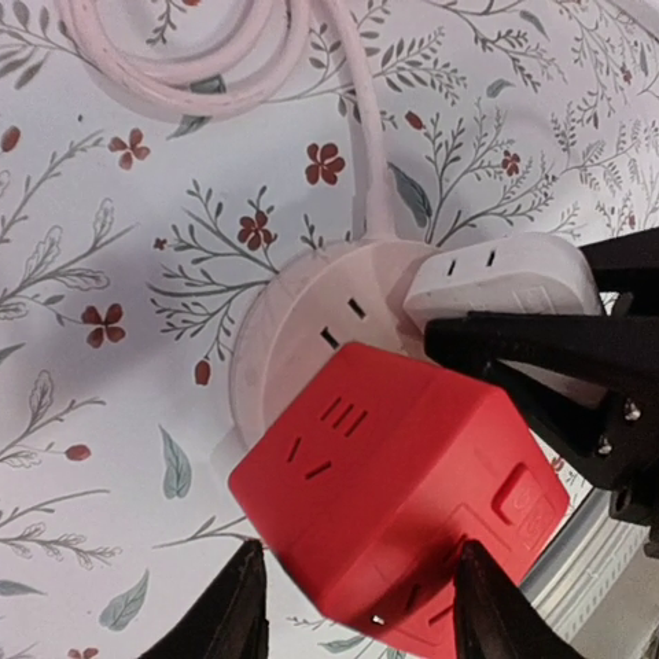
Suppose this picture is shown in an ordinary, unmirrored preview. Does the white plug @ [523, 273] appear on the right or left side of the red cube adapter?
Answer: right
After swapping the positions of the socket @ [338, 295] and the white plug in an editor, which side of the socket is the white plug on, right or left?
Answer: left
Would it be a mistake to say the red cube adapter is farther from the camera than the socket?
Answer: yes
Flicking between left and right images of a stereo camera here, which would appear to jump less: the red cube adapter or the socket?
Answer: the socket
